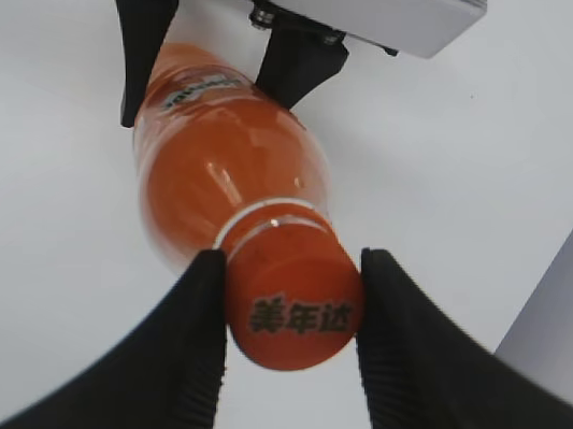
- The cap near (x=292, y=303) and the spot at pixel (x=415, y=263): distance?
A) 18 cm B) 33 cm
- B
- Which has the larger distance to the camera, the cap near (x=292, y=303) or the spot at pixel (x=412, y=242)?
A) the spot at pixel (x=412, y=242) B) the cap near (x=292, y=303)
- A
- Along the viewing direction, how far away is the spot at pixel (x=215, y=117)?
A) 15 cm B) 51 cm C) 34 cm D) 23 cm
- A
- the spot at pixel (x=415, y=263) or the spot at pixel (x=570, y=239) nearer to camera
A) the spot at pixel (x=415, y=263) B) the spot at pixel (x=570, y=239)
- A
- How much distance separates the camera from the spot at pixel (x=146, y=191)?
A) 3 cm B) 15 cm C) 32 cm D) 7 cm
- B
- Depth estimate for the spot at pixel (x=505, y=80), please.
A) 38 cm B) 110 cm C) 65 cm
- A
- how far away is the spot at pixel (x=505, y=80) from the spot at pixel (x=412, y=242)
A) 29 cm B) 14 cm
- B
